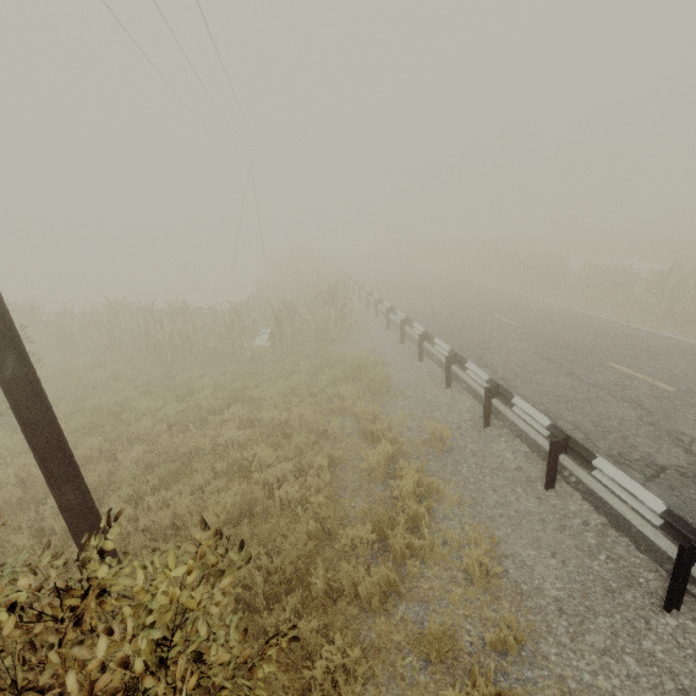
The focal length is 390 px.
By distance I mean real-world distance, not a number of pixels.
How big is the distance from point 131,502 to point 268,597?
10.4 ft

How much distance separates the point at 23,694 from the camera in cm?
212

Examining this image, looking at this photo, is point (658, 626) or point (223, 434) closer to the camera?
point (658, 626)

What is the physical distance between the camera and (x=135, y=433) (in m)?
8.21

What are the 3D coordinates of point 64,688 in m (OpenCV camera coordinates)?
(-1.51, 1.81, 2.02)

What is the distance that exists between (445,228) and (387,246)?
2040 cm

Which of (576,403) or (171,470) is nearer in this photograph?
(171,470)

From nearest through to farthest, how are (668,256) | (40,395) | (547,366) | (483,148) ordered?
1. (40,395)
2. (547,366)
3. (668,256)
4. (483,148)

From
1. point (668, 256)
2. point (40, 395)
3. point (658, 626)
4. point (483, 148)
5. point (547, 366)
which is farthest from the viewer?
point (483, 148)

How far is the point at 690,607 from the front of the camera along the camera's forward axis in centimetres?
421

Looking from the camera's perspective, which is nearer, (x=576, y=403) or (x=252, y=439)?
(x=252, y=439)

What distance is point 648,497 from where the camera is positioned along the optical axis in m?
4.66

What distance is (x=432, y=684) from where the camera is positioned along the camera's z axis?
12.0 ft

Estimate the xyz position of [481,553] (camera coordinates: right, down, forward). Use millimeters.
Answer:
(1542, 2388, 4566)

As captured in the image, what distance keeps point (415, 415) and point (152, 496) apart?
5400mm

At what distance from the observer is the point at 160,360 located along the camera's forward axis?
12.9m

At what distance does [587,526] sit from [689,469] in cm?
213

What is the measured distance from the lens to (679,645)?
3.88m

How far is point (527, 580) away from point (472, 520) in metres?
1.05

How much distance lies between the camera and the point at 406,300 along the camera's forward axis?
65.0 feet

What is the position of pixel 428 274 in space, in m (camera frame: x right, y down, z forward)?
(5.72, -5.23, 28.18)

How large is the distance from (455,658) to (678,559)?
2.45 metres
